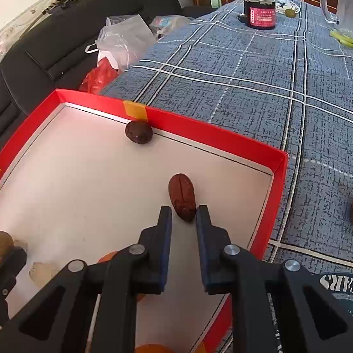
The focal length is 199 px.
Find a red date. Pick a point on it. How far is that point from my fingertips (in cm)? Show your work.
Where the fingertips would meet: pixel (183, 217), depth ≈ 12.9 cm
Red date: pixel (182, 197), depth ≈ 12.4 cm
Ahead = object depth − fingertip depth = 12.4 − 12.9 = -0.5 cm
Right of the fingertips ≈ -0.1 cm
Down from the fingertips ≈ -1.5 cm
Distance = √(ahead² + right² + down²) = √((-0.5)² + (-0.1)² + (-1.5)²) = 1.6 cm
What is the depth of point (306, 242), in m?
0.106
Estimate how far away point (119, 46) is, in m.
0.537
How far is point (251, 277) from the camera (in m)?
0.061
